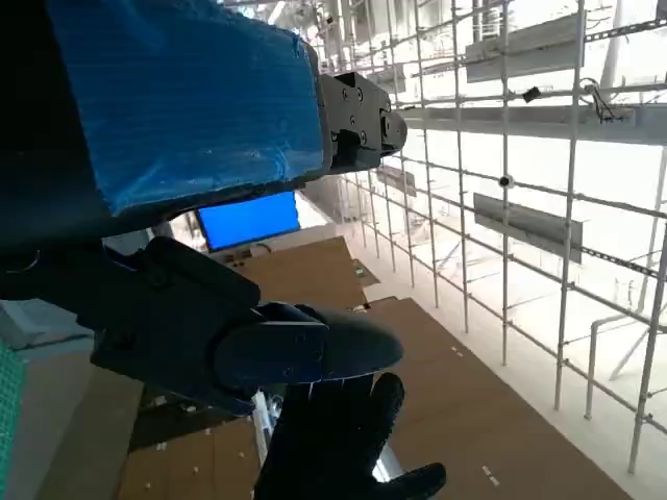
- measured distance the surface at x=351, y=183 to the surface at x=396, y=19: 1.89 m
- measured distance the surface at x=639, y=332 to the surface at x=424, y=69: 2.51 m
- measured distance the surface at x=504, y=68 to the surface at x=158, y=439: 3.23 m
- estimated depth of the surface at x=396, y=19: 3.57 m
- depth reading for the surface at x=351, y=183: 4.98 m
